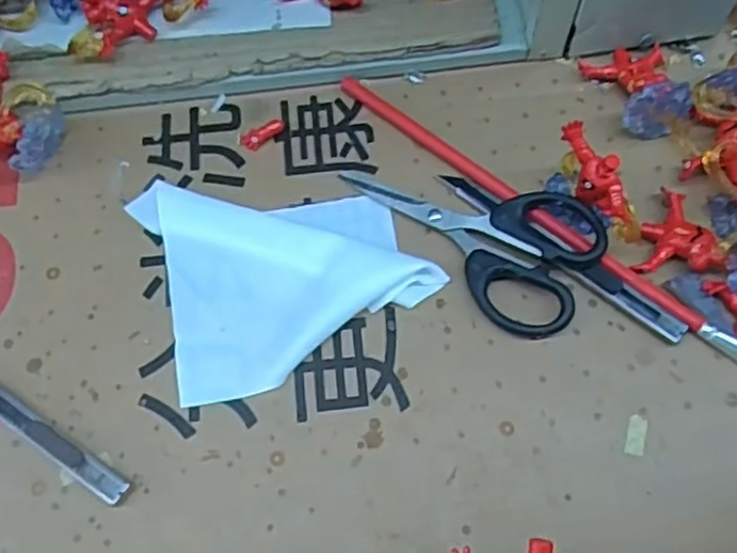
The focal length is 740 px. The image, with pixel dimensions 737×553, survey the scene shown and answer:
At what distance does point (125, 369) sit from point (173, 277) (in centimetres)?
4.8

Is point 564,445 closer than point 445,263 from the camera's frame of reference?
Yes

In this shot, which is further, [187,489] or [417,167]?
[417,167]

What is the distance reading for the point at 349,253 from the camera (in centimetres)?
34.7

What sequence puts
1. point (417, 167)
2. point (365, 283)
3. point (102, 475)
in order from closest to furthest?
1. point (102, 475)
2. point (365, 283)
3. point (417, 167)

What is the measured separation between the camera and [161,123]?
0.391 metres

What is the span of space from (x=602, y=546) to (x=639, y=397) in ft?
0.218

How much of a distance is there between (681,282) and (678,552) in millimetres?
119

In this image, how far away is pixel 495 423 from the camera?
0.321m

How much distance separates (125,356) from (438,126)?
0.191 metres

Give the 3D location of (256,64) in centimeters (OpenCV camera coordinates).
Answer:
(-5.8, -10.9, 38.4)

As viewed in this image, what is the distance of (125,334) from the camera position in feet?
1.126

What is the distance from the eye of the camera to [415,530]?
30.2cm

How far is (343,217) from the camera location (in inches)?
14.32

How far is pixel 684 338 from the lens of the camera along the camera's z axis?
0.333 metres

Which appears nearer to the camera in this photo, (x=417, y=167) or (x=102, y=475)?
(x=102, y=475)

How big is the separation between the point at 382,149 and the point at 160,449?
0.180m

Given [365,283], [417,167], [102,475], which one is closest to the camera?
[102,475]

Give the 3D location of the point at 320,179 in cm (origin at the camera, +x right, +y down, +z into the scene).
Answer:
(-2.4, -4.9, 37.5)

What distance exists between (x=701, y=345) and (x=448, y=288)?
11.7cm

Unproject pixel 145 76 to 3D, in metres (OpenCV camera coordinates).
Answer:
(-0.114, -0.102, 0.382)

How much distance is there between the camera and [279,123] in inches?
14.98

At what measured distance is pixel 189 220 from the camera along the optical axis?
0.359 metres
